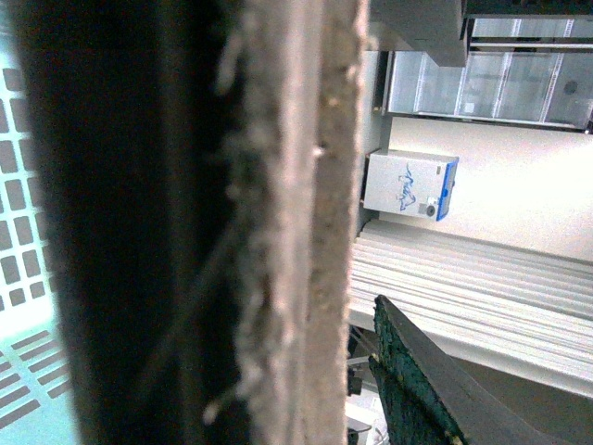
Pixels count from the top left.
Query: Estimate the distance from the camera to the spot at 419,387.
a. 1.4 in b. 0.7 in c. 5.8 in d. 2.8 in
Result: d.
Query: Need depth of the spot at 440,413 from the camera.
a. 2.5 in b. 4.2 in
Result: a.
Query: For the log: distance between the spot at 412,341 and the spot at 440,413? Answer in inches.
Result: 0.7 in
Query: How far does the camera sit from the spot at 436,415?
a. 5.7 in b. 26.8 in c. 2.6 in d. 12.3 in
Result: c.
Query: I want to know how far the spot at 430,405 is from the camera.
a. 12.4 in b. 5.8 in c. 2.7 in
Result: c.
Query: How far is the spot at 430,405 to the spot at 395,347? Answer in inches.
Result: 0.6 in
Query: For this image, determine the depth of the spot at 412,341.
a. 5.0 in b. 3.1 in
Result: b.
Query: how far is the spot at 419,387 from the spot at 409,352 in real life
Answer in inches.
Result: 0.3 in
